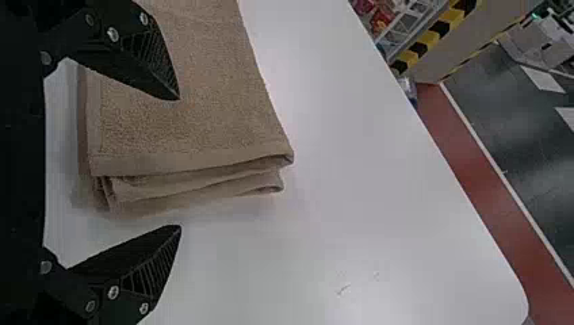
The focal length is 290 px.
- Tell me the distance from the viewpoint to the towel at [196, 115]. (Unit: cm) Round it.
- 28 cm.
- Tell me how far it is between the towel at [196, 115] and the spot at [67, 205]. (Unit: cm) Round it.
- 13 cm.
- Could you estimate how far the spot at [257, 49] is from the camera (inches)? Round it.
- 16 in.
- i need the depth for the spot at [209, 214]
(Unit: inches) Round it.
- 10 in.
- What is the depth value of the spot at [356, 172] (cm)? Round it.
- 38 cm.
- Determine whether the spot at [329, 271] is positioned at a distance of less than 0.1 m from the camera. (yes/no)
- No.
